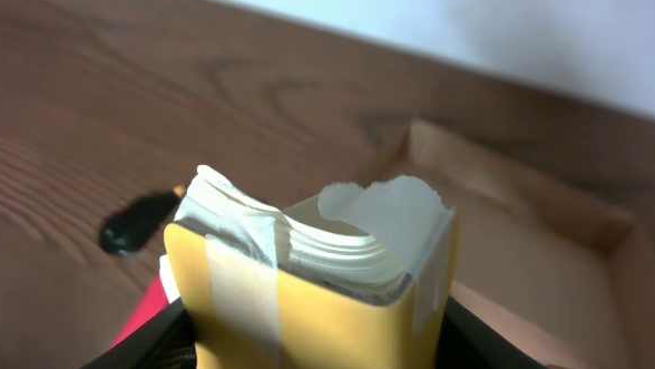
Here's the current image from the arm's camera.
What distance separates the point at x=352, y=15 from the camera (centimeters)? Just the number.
38
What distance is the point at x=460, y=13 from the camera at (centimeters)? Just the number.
32
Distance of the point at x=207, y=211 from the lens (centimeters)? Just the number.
7
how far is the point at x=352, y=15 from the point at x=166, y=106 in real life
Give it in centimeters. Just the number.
23
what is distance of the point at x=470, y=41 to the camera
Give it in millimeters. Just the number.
348
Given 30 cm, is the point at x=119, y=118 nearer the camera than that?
nope
